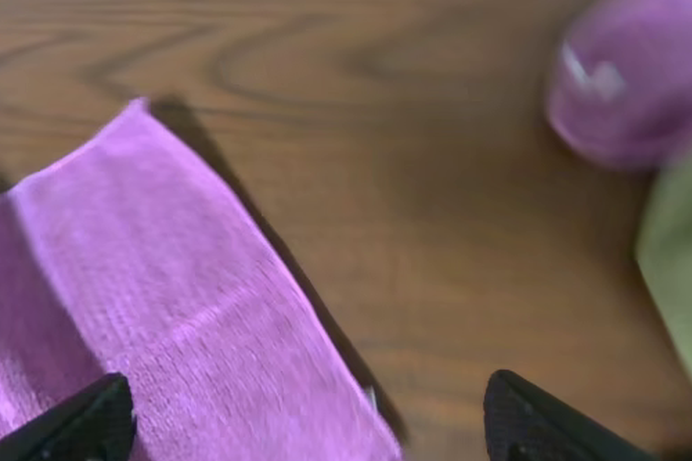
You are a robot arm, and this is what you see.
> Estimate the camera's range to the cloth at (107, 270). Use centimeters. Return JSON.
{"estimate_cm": 30.2}
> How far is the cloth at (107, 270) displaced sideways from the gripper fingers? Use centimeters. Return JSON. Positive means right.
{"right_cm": -13.2}
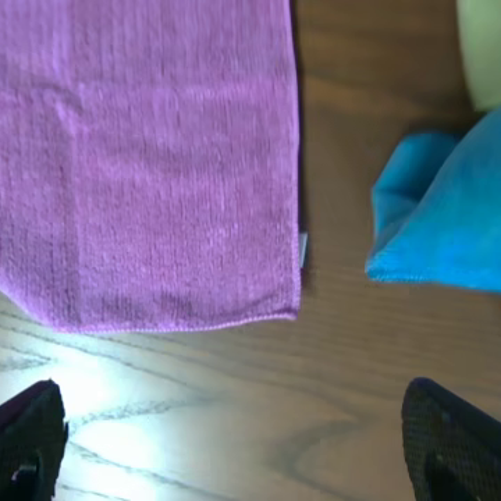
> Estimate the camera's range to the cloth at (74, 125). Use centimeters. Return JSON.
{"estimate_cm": 27.5}
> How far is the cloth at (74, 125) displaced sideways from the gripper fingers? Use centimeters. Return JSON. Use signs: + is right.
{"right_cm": -9.4}
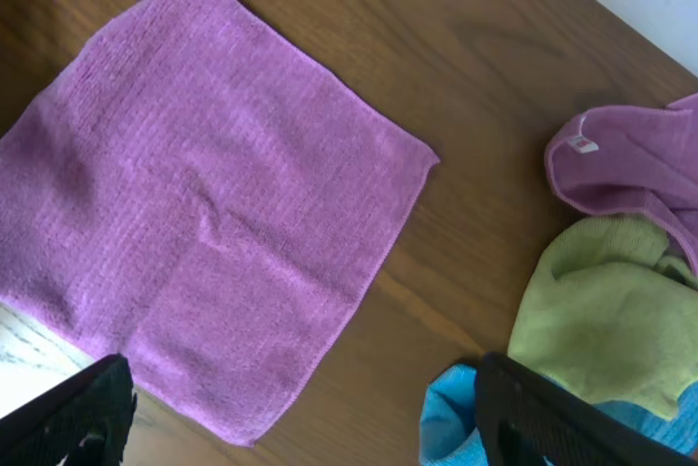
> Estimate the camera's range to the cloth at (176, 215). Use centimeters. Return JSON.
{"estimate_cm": 33.7}
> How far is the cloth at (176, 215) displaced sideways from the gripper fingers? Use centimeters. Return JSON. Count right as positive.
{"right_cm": -9.9}
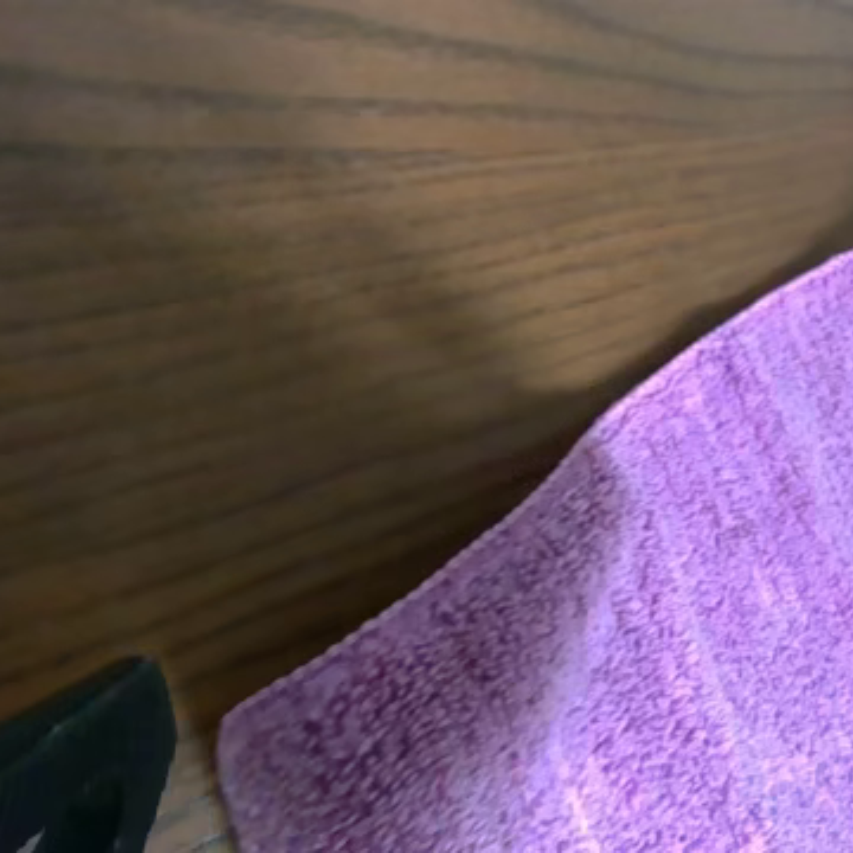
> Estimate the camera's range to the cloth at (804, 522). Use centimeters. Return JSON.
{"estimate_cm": 20.1}
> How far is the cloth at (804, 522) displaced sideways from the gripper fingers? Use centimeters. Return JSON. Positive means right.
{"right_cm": 7.6}
